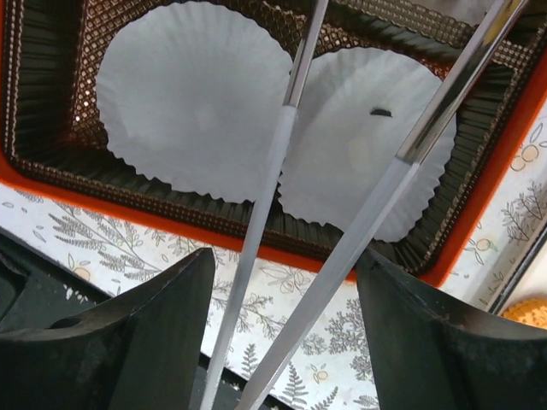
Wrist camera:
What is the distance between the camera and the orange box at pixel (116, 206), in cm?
15.9

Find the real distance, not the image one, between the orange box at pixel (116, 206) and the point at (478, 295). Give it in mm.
220

